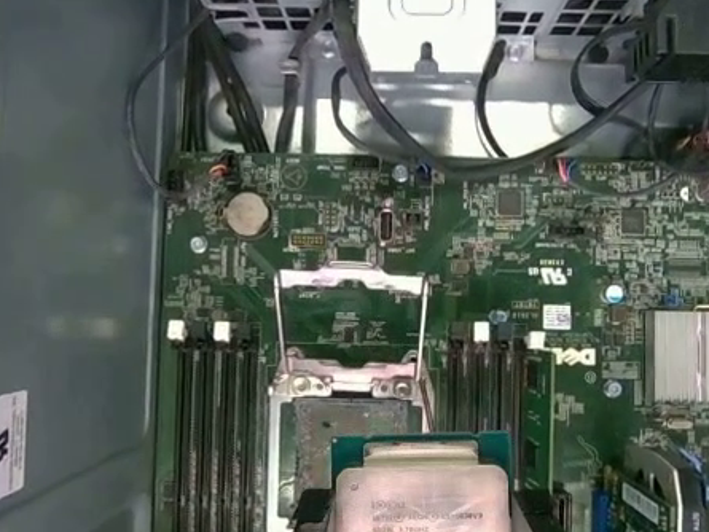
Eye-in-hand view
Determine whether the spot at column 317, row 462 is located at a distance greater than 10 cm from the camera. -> Yes.
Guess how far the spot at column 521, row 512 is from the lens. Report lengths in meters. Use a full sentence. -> From the viewpoint of this photo, the spot at column 521, row 512 is 0.140 m away.
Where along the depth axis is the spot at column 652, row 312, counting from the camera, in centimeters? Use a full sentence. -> In camera coordinates, the spot at column 652, row 312 has a depth of 28.0 cm.
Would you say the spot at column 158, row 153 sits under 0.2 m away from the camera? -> No.
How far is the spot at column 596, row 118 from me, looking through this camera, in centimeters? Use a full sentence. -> The z-distance from the camera to the spot at column 596, row 118 is 27.8 cm.
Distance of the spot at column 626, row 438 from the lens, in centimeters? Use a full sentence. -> Seen from the camera, the spot at column 626, row 438 lies at a depth of 28.3 cm.
